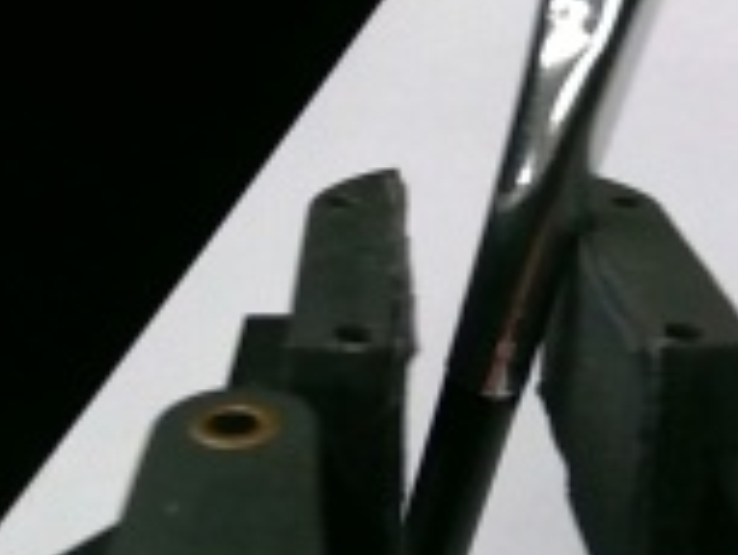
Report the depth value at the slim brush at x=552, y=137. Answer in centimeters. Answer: 8.4
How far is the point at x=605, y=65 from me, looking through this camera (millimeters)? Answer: 80
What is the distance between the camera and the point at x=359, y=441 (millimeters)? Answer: 79
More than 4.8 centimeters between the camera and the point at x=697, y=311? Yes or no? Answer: Yes
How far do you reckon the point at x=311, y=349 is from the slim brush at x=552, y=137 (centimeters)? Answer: 2.6
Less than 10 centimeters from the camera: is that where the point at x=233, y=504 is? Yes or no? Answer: Yes
